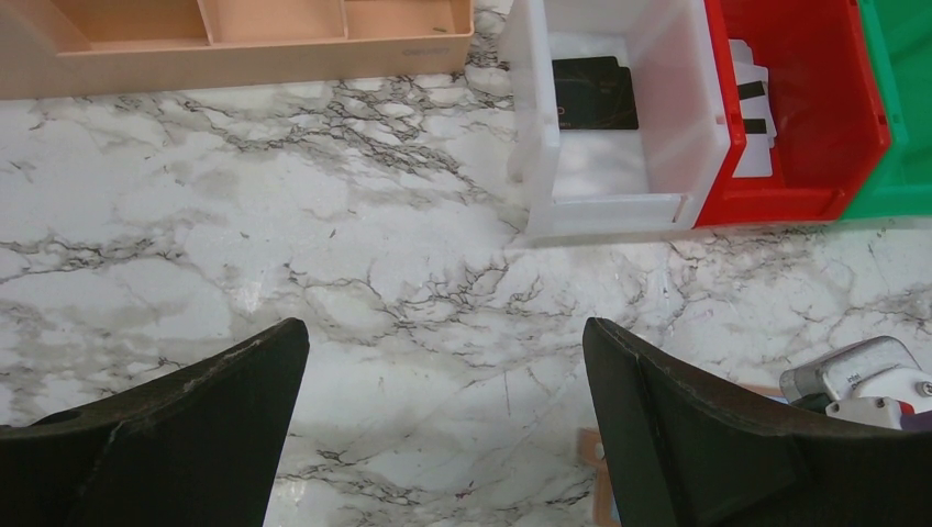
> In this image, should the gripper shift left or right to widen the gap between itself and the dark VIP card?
Left
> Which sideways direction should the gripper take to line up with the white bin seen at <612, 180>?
Right
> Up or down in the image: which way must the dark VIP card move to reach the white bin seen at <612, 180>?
Down
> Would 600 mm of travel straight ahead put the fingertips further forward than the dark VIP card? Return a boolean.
True
